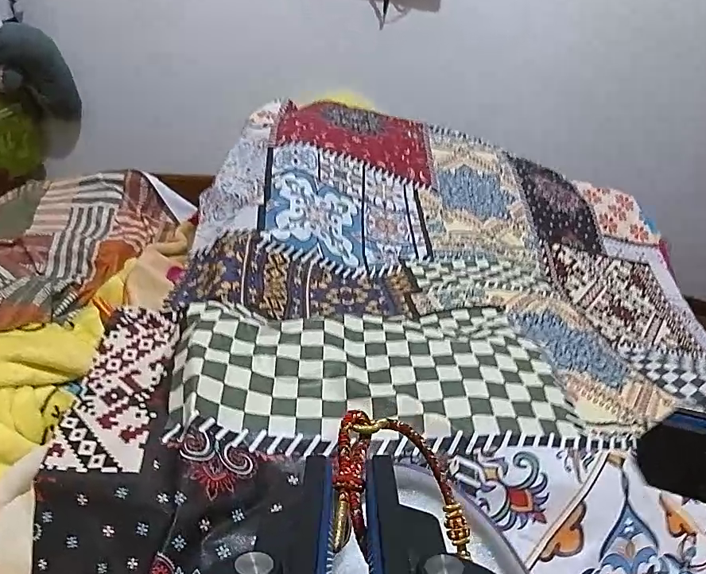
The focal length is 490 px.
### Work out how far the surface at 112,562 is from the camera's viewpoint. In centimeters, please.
18.9 centimeters

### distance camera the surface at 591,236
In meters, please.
0.714 meters

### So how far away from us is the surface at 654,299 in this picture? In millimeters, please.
642 millimeters

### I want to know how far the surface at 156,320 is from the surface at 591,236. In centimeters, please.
65.1 centimeters

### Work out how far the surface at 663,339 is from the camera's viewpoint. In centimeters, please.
56.2 centimeters

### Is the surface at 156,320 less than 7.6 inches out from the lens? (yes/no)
No

